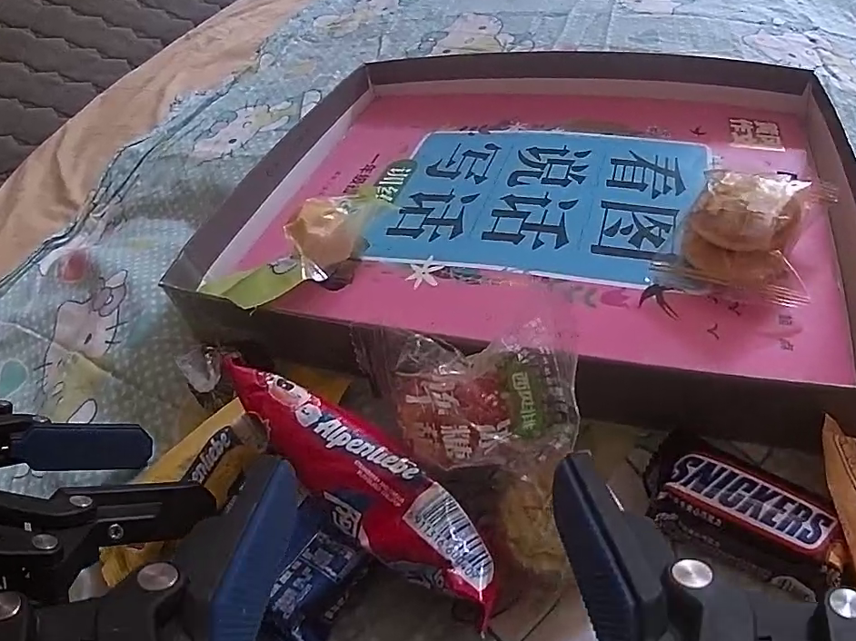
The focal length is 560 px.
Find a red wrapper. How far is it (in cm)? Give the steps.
Location: (402, 517)
Edges: (334, 516), (402, 447)
Size in pixels = √((402 - 334)² + (516 - 447)²) = 97 px
Real size ≈ 2.8 cm
Distance from the camera = focal length · real size / size in pixels = 560 · 2.8 / 97 = 16.2 cm
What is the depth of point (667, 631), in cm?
6.8
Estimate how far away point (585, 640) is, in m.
0.138
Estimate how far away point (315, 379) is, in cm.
22.2
